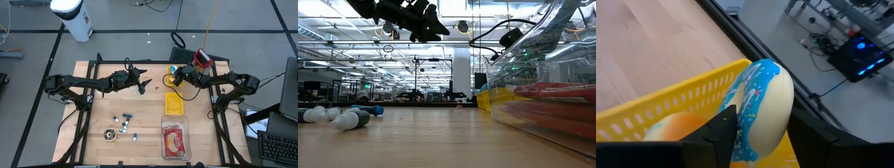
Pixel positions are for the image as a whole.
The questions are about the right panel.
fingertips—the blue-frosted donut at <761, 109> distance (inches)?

1.1

